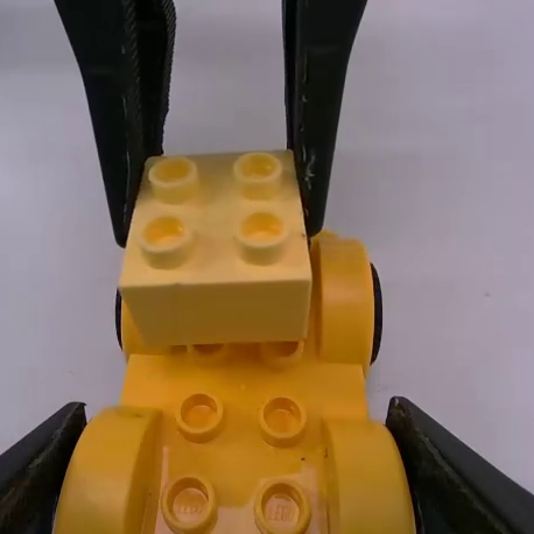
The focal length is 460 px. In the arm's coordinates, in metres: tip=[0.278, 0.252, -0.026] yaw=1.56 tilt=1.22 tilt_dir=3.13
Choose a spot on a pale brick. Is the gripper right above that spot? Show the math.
Pale brick: at (216, 307)
Where the gripper would land: (238, 427)
Gap right in the image ≈ -0.003 m
Gap up in the image ≈ 0.012 m
Image right, in the arm's axes = (cos(yaw), sin(yaw)) = (cos(1.56), sin(1.56)) = (0.011, 1.000)
Image up, in the arm's axes = (-sin(yaw), cos(yaw)) = (-1.000, 0.011)
Move = gap right × image right + gap up × image up = -0.003 × (0.011, 1.000) + 0.012 × (-1.000, 0.011) = (-0.012, -0.003) m
Goal = tip + move = (0.278, 0.252) + (-0.012, -0.003) = (0.266, 0.249) m
Distance to move = √((-0.012)² + (-0.003)²) = 0.012 m
Lined up (within 0.02 m)? 0.012 < 0.02, so yes
